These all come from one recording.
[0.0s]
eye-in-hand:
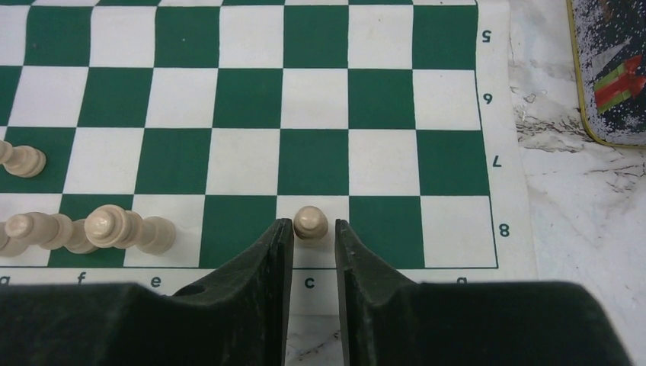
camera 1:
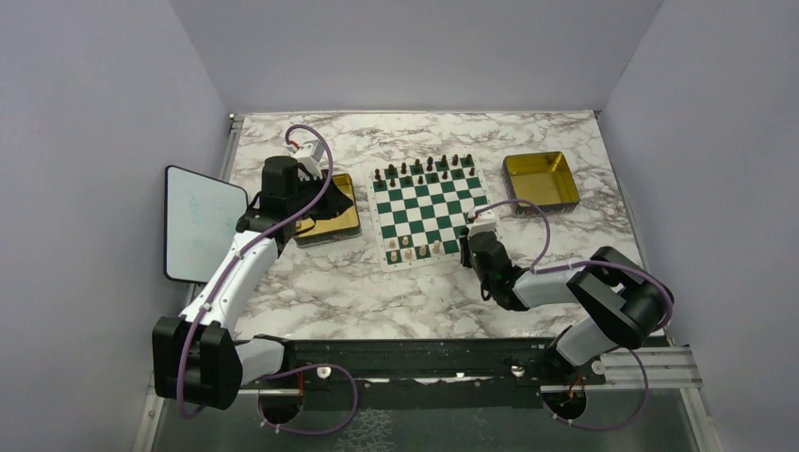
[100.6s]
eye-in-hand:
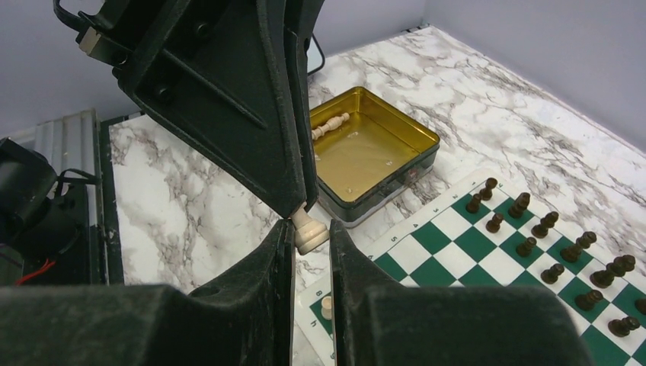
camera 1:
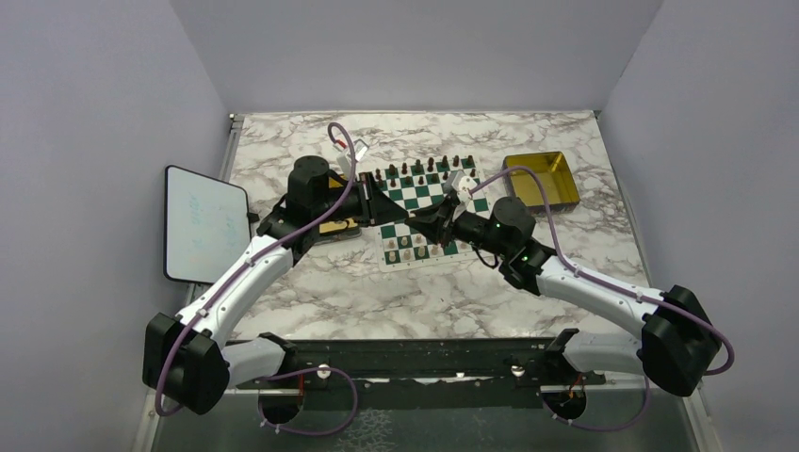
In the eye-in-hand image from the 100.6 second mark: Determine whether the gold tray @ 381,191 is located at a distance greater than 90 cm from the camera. no
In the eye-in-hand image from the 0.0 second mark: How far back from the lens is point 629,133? It's about 16.7 cm away.
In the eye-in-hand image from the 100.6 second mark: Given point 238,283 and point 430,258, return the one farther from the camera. Point 430,258 sits farther back.
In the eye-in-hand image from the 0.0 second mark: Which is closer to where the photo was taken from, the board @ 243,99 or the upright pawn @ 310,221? The closer one is the upright pawn.
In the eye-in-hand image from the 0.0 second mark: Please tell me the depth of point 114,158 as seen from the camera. It's 17.4 cm away.
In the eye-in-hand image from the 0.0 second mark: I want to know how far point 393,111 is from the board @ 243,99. That's roughly 8.4 cm.
